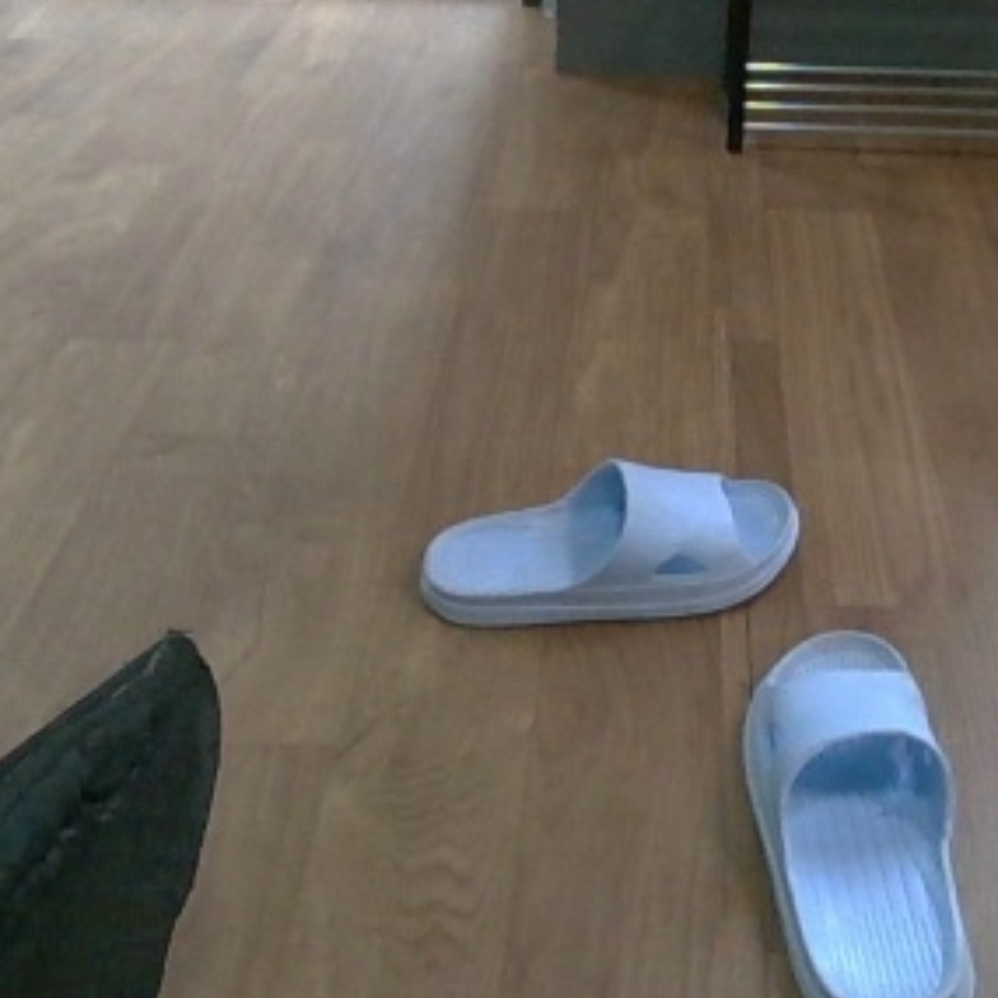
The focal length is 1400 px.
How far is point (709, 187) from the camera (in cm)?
134.6
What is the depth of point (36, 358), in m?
1.08
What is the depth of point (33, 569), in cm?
86.7
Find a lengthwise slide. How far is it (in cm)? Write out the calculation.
Pixel: (856, 838)
Edge pixels: (769, 868), (953, 822)
Size in the image = √((953 - 769)² + (868 - 822)²) = 190 px
Real size ≈ 9.1 cm
Distance = focal length × real size / size in the image = 1400 × 9.1 / 190 = 67.1 cm
